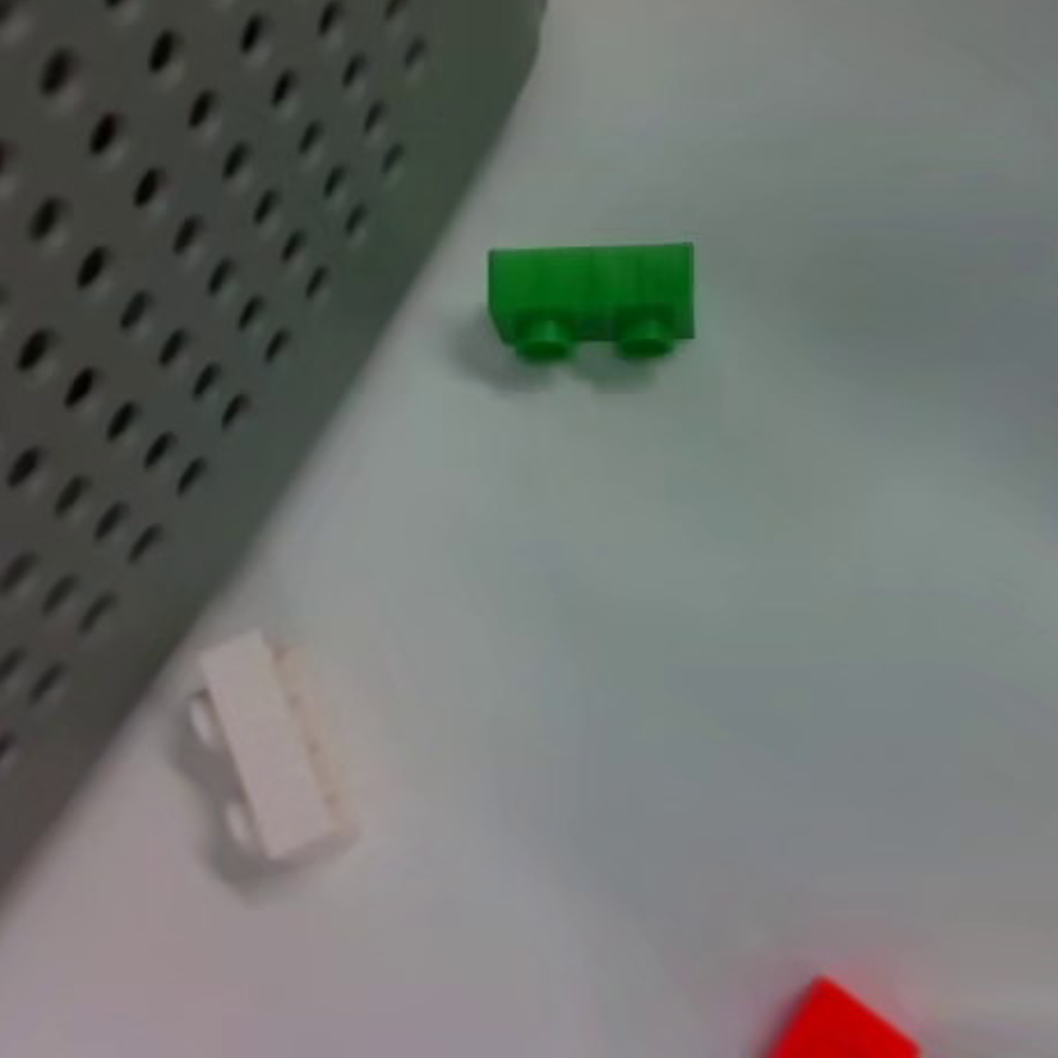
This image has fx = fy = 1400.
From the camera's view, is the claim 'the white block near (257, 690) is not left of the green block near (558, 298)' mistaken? Yes.
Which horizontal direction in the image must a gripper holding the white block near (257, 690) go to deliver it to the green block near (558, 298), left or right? Right.
